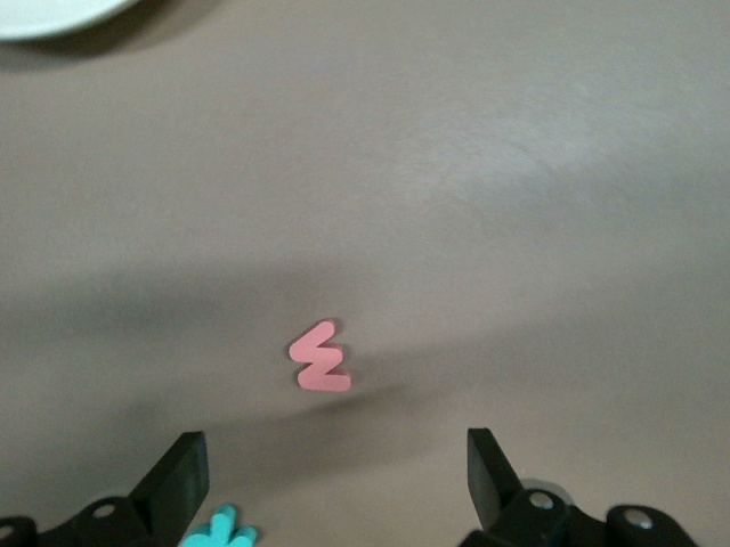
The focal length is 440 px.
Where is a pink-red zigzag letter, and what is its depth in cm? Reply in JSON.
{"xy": [321, 358], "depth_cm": 21.3}
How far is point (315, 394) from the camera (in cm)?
22.2
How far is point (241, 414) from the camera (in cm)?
22.1
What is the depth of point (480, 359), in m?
0.22
